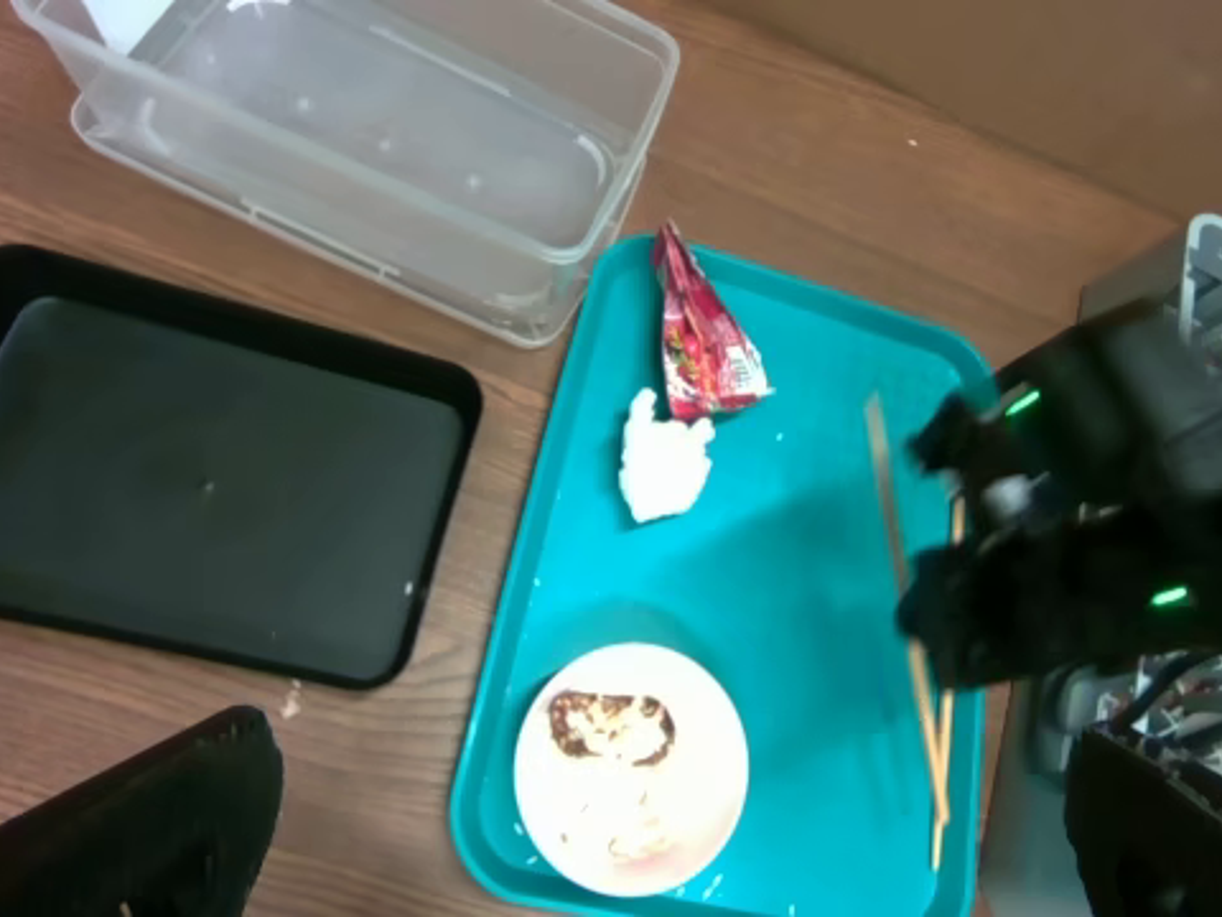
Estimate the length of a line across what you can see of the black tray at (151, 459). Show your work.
Actual size ~ 19.1 cm
Edge pixels: (126, 641), (198, 292)
Size in the image = sqrt((198 - 126)**2 + (641 - 292)**2) = 356 px
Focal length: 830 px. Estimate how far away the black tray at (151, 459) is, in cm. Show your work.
Distance from the camera = focal length * actual size / size in the image = 830 * 19.1 / 356 = 44.5 cm
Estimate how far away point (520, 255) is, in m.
0.445
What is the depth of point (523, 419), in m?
0.512
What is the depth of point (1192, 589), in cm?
27.0
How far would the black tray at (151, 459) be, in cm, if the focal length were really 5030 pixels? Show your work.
Distance from the camera = focal length * actual size / size in the image = 5030 * 19.1 / 356 = 269.9 cm
